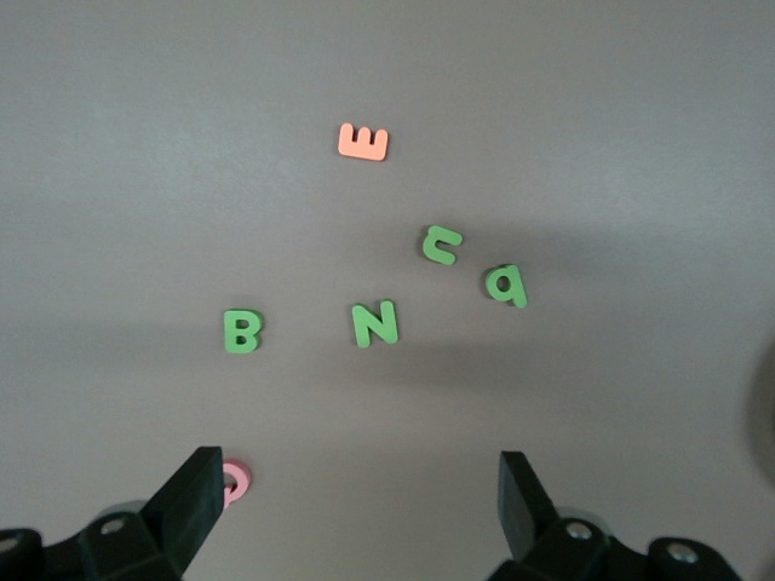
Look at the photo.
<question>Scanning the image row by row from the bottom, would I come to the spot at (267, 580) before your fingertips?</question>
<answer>yes</answer>
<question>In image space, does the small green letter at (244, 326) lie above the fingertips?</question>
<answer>yes</answer>
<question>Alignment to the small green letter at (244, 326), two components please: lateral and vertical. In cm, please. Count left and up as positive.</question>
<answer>[+9.7, +2.5]</answer>
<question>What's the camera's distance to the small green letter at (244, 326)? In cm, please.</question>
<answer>34.0</answer>
